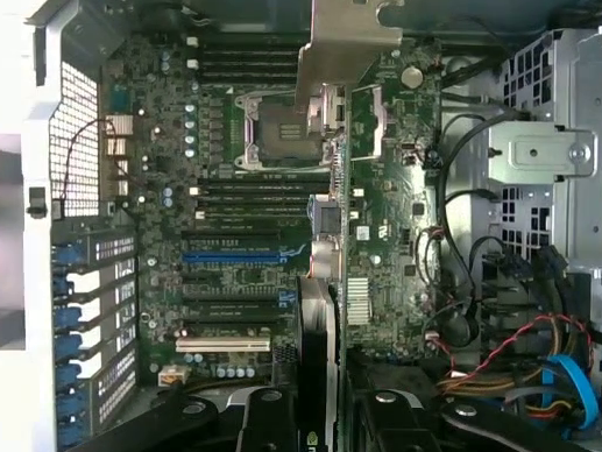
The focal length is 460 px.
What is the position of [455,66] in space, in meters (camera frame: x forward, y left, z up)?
(0.442, -0.150, 0.154)

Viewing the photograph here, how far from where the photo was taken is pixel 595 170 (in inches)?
14.05

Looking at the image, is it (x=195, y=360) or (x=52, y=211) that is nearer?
(x=52, y=211)

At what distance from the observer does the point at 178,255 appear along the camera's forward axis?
1.404 ft

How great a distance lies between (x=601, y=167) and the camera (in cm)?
35.7

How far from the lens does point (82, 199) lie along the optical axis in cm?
35.5

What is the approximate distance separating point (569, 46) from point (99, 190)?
0.398m

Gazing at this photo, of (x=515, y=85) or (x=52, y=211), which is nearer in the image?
(x=52, y=211)

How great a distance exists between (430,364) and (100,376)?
0.283m

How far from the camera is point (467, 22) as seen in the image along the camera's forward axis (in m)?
0.401

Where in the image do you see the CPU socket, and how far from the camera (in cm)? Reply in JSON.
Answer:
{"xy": [278, 129], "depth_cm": 42.4}

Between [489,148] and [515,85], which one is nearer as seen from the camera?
[489,148]

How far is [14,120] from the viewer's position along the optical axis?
1.434 feet

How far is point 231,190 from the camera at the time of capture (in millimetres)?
425

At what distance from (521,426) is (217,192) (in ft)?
1.183

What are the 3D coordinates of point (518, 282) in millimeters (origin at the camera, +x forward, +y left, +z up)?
(368, -175, -45)

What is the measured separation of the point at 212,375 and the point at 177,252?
0.121m

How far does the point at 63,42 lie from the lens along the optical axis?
0.293m
